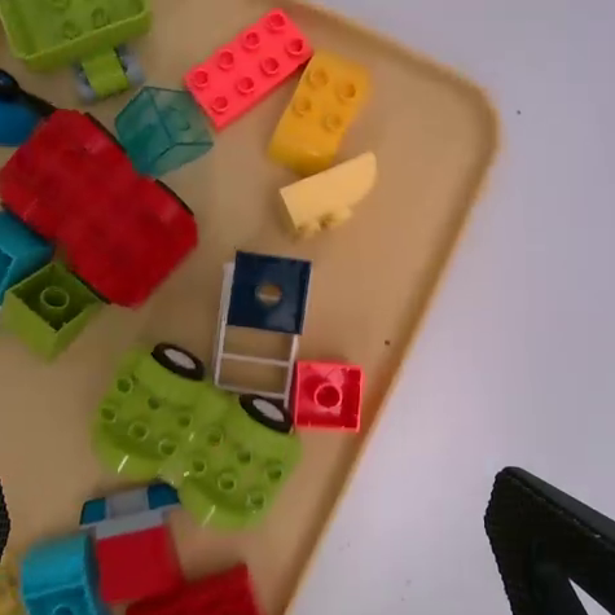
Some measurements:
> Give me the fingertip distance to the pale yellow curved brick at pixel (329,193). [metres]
Approximately 0.175 metres.
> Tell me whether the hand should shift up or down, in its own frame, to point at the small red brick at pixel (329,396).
Move down.
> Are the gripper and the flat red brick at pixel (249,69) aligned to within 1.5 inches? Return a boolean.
False
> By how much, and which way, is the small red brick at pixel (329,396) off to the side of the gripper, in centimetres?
I'd say 3.9 centimetres right.
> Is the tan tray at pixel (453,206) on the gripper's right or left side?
From what I can see, right.
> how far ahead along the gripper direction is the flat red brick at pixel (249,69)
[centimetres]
It's 21.4 centimetres.
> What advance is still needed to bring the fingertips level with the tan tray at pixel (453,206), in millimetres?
Estimated 193 millimetres.
